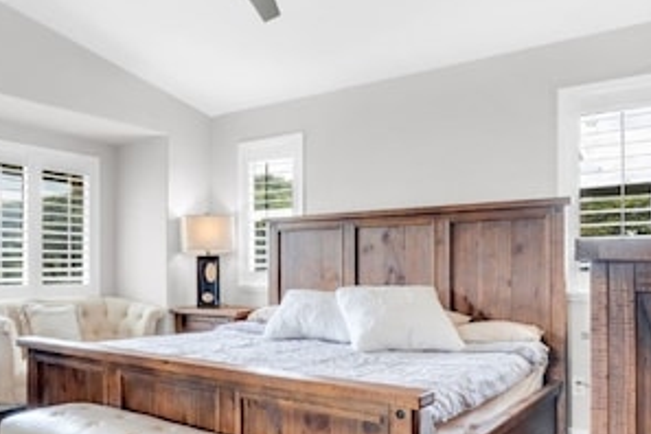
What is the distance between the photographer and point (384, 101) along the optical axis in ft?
15.6

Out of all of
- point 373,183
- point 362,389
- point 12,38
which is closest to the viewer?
point 362,389

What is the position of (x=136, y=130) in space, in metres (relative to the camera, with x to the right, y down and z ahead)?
(-1.57, -0.70, 4.96)

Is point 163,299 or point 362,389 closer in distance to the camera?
point 362,389

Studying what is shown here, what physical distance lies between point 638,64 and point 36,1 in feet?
12.1

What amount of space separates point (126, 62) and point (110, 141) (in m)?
0.91

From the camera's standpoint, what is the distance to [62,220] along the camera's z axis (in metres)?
5.05

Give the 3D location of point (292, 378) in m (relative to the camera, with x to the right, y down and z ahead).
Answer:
(-0.12, 0.58, 2.14)

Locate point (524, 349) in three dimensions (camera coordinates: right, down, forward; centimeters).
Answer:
(108, 76, 357)

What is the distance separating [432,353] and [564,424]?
107 centimetres

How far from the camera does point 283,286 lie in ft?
16.2

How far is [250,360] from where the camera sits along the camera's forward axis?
2.88m

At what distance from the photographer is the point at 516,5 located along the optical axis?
388cm

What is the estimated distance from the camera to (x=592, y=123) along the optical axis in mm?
4114

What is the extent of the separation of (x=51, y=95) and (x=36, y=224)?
3.96ft

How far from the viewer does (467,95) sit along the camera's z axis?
4439mm

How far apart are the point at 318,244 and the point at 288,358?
1836 millimetres

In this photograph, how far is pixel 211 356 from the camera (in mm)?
2928

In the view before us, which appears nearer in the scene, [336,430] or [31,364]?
[336,430]

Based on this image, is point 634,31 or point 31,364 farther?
point 634,31

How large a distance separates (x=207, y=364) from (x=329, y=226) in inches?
98.8

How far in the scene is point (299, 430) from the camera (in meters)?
2.14

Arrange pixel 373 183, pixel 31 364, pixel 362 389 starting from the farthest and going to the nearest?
pixel 373 183
pixel 31 364
pixel 362 389
